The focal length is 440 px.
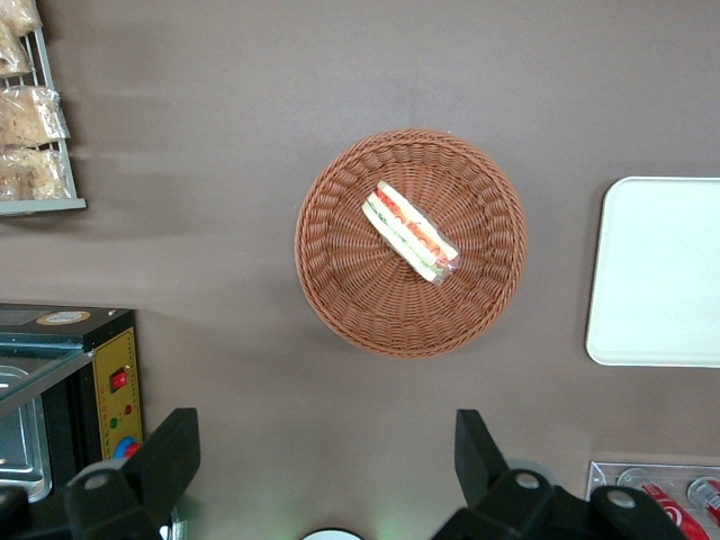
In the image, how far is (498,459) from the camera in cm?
11.6

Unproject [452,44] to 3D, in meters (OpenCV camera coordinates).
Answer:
(0.114, -0.294, 0.551)

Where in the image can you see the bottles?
[683, 521]

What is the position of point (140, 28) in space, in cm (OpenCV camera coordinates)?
(-28.8, -31.9, 56.0)

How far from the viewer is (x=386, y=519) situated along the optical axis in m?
0.70

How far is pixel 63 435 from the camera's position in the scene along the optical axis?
0.53m

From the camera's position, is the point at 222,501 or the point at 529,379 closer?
the point at 529,379

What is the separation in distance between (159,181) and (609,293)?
2.116ft

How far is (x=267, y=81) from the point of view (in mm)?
568

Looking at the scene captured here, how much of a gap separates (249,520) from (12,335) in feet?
1.45

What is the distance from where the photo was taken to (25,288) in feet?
2.10

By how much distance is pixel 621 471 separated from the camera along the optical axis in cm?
66.4

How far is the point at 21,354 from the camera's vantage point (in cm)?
52.8

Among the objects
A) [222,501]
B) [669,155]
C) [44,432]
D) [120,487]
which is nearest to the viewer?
[120,487]

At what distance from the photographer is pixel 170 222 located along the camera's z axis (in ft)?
2.01

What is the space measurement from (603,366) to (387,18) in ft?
1.85

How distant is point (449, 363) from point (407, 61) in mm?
418

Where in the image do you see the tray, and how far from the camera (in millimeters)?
(658,271), 599 millimeters

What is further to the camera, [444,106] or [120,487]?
[444,106]
